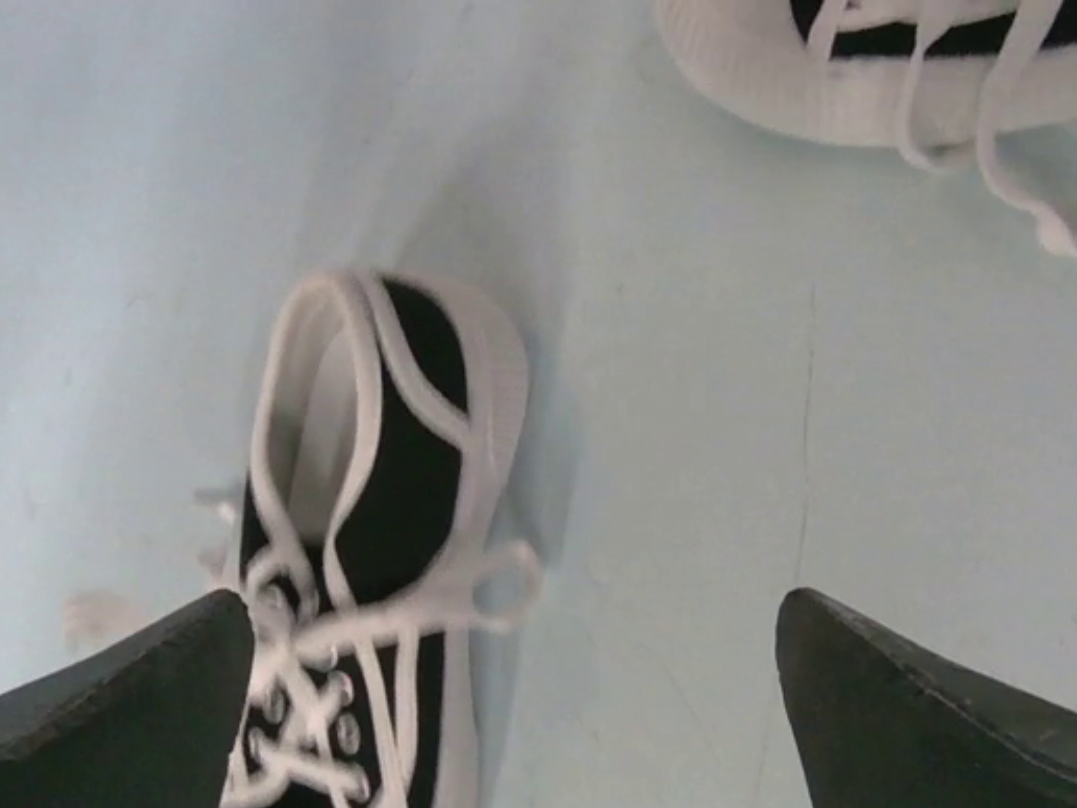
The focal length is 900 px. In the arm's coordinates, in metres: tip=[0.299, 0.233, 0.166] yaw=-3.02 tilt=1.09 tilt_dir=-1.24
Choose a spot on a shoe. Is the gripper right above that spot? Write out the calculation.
Shoe: pixel (919, 78)
Where the gripper would land: (695, 627)
Offset right in the picture ≈ 0.079 m
Offset up in the picture ≈ 0.154 m
Picture right, in the arm's axes = (cos(yaw), sin(yaw)) = (cos(-3.02), sin(-3.02)) = (-0.993, -0.121)
Picture up, in the arm's axes = (-sin(yaw), cos(yaw)) = (0.121, -0.993)
Move = offset right × picture right + offset up × picture up = 0.079 × (-0.993, -0.121) + 0.154 × (0.121, -0.993) = (-0.060, -0.162) m
Target = tip + move = (0.299, 0.233) + (-0.060, -0.162) = (0.239, 0.071) m
Distance to move = √((-0.060)² + (-0.162)²) = 0.173 m
Lined up (within 0.02 m)? 0.173 ≥ 0.02, so no
